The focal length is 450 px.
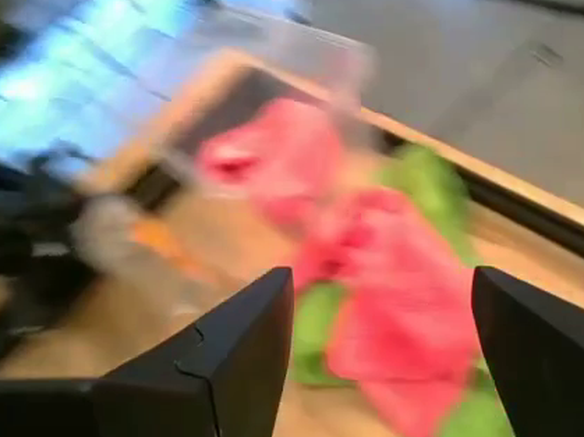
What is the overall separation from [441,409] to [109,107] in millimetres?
2462

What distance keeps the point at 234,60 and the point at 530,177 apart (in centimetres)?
105.4

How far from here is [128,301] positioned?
55.0 centimetres

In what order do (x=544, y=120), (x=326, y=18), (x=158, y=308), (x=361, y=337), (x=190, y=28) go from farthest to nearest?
(x=190, y=28) > (x=326, y=18) > (x=544, y=120) > (x=158, y=308) > (x=361, y=337)

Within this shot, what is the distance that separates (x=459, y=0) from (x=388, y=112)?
0.695 meters

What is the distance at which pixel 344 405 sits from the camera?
0.389 metres

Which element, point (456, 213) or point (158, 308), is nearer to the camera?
point (456, 213)

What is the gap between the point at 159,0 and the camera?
291.3 centimetres

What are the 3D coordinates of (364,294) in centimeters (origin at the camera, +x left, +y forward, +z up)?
(-6.1, 37.1, -6.3)

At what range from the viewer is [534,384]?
0.074m

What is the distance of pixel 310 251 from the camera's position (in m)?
0.417

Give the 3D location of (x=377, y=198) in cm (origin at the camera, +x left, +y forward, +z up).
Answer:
(-7.8, 40.7, 1.8)

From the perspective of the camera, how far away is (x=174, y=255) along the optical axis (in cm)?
45.4

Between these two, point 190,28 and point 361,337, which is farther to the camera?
point 190,28

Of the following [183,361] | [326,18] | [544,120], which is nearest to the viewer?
[183,361]

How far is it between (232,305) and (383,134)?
0.451 meters

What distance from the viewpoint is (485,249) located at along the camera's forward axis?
15.85 inches

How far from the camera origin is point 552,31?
1.610 metres

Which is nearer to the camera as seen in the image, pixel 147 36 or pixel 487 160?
pixel 487 160

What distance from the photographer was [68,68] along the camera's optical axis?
284.7 cm

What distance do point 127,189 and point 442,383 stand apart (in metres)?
0.476

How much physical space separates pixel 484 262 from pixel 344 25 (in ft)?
6.528

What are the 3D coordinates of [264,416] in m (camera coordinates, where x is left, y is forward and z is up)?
(0.005, 0.083, -0.035)
